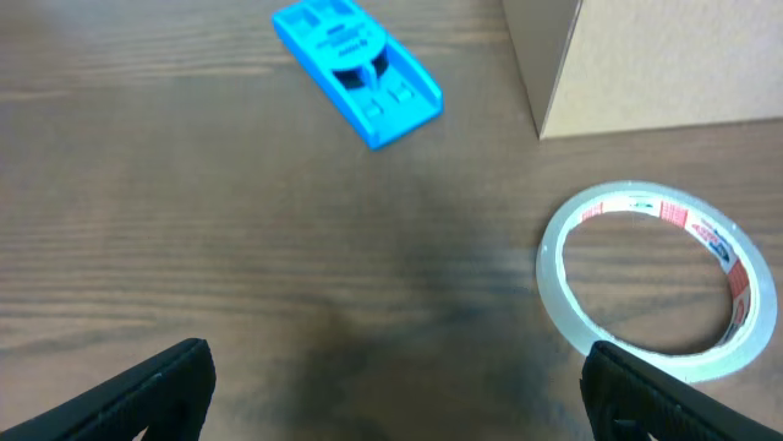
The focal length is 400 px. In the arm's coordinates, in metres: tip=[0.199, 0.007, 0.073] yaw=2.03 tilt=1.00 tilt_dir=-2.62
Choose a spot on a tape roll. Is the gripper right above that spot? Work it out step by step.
Tape roll: pixel (653, 200)
Spot straight below the gripper: (411, 403)
Error right in the picture ~ 0.120 m
Error up in the picture ~ 0.088 m
Picture right, in the arm's axes = (cos(yaw), sin(yaw)) = (cos(2.03), sin(2.03)) = (-0.443, 0.896)
Picture up, in the arm's axes = (-sin(yaw), cos(yaw)) = (-0.896, -0.443)
Move = error right * picture right + error up * picture up = 0.120 * (-0.443, 0.896) + 0.088 * (-0.896, -0.443) = (-0.132, 0.069) m
New position = tip + move = (0.199, 0.007) + (-0.132, 0.069) = (0.067, 0.076) m
Length of the move = sqrt((-0.132)**2 + 0.069**2) = 0.149 m
Lined up (within 0.02 m)? 0.149 >= 0.02, so no
